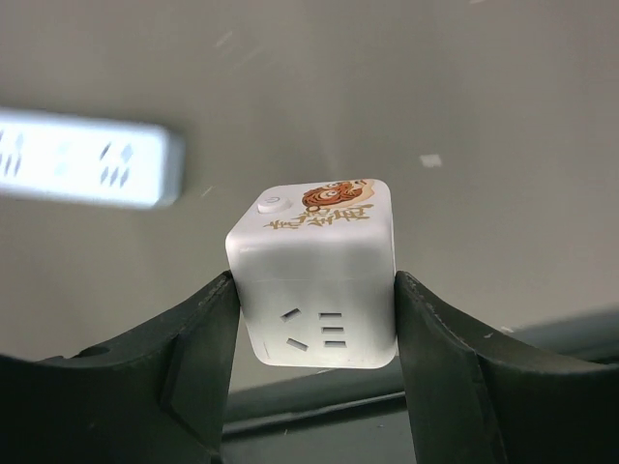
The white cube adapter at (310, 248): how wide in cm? 5.4
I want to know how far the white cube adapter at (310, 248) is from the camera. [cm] 11.9
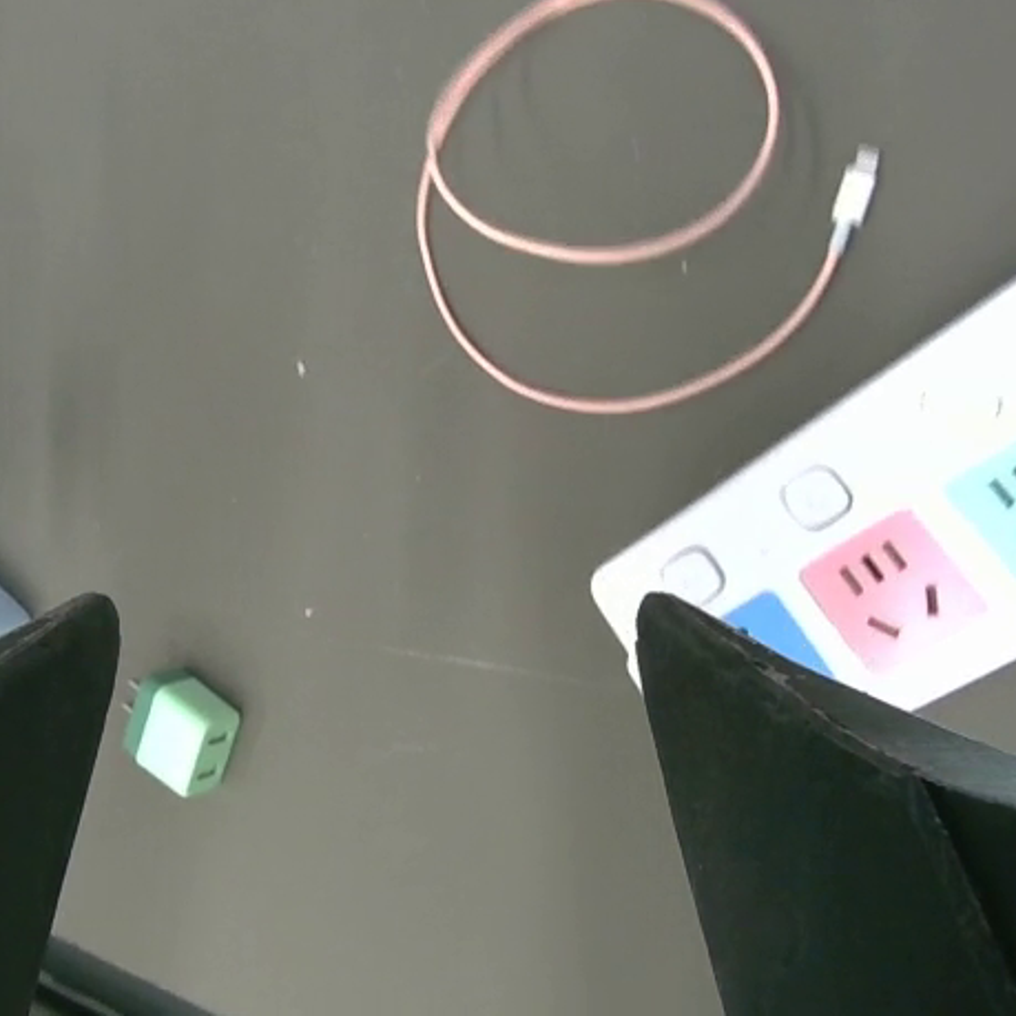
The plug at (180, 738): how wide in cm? 5.3
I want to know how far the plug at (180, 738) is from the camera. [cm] 38.3
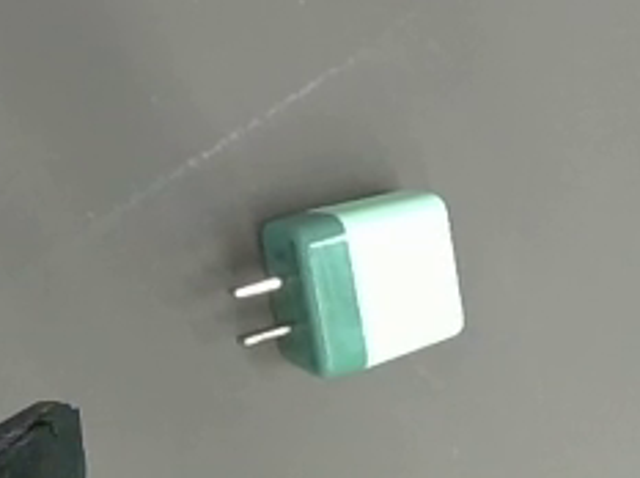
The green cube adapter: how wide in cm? 4.9
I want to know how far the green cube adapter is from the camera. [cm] 27.5
